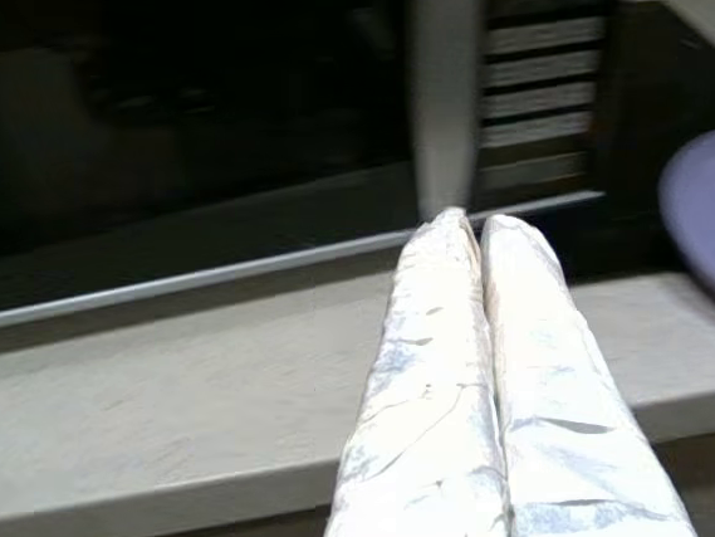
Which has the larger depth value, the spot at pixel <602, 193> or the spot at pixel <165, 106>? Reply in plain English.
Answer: I think the spot at pixel <602, 193>.
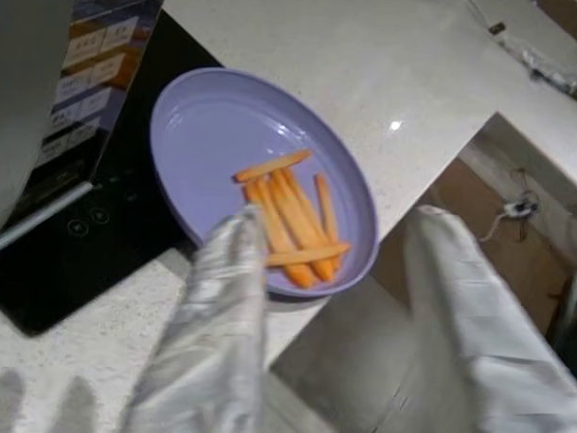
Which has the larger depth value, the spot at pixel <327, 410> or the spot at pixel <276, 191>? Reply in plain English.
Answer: I think the spot at pixel <327, 410>.
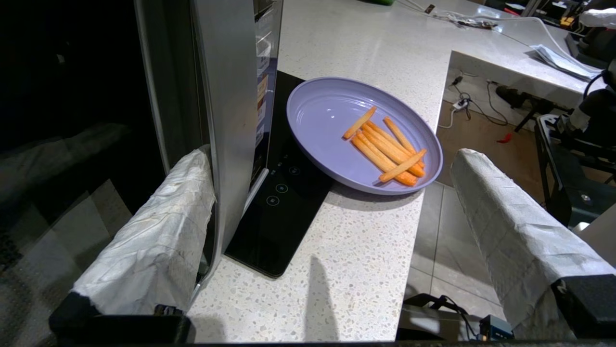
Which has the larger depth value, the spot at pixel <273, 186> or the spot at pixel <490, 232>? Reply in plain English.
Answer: I think the spot at pixel <273, 186>.
